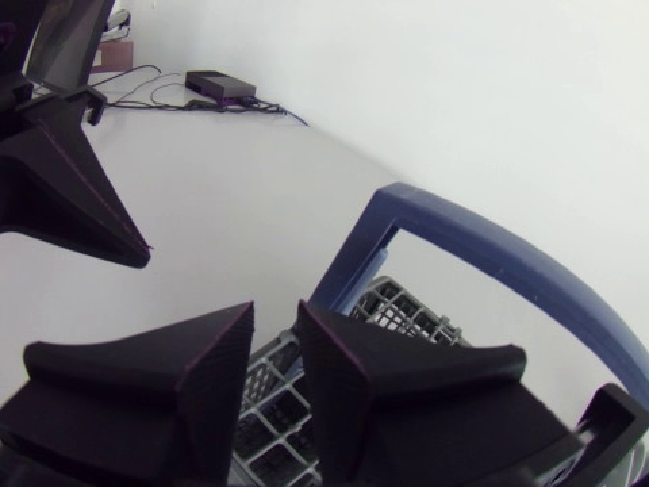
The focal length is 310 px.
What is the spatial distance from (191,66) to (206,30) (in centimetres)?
18.9

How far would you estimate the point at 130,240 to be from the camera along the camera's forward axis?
103 millimetres

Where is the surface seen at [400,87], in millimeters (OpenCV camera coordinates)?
(179, -338, 603)

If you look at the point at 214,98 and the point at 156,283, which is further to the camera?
the point at 214,98

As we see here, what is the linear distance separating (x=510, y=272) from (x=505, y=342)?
1.208 feet

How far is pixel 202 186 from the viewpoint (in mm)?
434

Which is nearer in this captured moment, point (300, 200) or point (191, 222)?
point (191, 222)

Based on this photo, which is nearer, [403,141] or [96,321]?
[96,321]

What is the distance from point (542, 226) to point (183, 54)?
1.41 m

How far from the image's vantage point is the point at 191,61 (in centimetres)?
102.7

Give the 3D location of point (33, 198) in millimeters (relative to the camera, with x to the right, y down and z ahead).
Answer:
(-121, -18, 84)

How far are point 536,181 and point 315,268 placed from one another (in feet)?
1.54

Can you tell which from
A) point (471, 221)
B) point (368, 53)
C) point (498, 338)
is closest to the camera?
point (471, 221)

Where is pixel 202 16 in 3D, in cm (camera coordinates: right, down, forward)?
(-44.9, -89.6, 89.6)

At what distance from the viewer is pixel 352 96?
68.6cm

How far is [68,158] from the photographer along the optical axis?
8.6 centimetres

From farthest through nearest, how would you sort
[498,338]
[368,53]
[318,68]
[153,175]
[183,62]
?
[183,62]
[318,68]
[368,53]
[153,175]
[498,338]

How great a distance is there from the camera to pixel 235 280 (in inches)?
12.47

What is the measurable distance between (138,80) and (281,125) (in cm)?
60.4

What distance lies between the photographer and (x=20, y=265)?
214 millimetres

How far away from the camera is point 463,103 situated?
53.4 centimetres

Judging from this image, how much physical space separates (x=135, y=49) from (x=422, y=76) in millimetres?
1712

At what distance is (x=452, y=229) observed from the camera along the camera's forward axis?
87 mm
